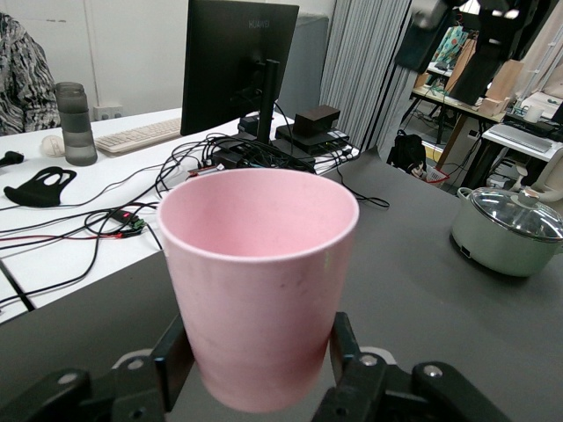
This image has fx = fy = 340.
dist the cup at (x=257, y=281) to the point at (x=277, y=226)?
6.6 cm.
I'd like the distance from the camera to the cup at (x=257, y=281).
9.6 cm.
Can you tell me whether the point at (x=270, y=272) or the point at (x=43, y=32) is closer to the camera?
The point at (x=270, y=272).
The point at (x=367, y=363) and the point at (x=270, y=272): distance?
4.8 cm.
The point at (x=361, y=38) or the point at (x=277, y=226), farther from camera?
The point at (x=361, y=38).
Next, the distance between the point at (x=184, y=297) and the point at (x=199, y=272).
1.9 cm.
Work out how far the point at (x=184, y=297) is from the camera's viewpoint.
11.3 cm.
